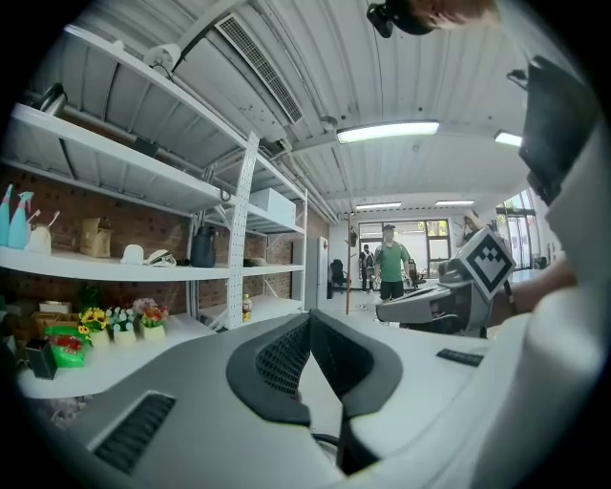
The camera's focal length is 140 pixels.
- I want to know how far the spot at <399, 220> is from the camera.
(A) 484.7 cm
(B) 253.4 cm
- (A)
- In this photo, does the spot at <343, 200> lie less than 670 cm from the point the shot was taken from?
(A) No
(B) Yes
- (B)
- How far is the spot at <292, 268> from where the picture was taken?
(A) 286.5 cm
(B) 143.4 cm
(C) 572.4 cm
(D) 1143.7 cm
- (B)
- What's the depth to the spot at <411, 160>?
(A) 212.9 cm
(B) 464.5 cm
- (A)
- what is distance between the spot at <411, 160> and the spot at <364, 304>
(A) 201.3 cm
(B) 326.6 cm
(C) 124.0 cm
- (B)
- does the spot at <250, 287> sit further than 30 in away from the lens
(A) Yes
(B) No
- (A)
